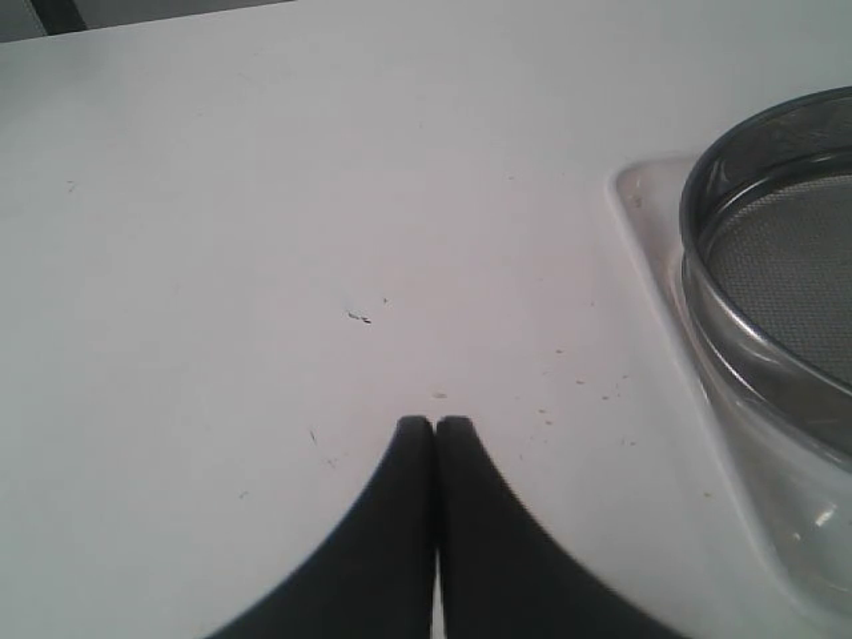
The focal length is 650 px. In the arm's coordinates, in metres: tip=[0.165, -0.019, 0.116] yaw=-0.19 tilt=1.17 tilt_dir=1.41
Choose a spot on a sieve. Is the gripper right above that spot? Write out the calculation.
Sieve: at (767, 193)
Spot straight below the gripper: below the picture
Gap right in the picture ~ 0.166 m
Gap up in the picture ~ 0.212 m
Picture right, in the arm's axes = (cos(yaw), sin(yaw)) = (cos(-0.19), sin(-0.19)) = (0.982, -0.189)
Picture up, in the arm's axes = (-sin(yaw), cos(yaw)) = (0.189, 0.982)
Move = gap right * picture right + gap up * picture up = 0.166 * (0.982, -0.189) + 0.212 * (0.189, 0.982) = (0.203, 0.177) m
New position = tip + move = (0.165, -0.019) + (0.203, 0.177) = (0.368, 0.158) m
Distance to move = sqrt(0.203**2 + 0.177**2) = 0.269 m
Lined up (within 0.02 m)? 0.269 >= 0.02, so no
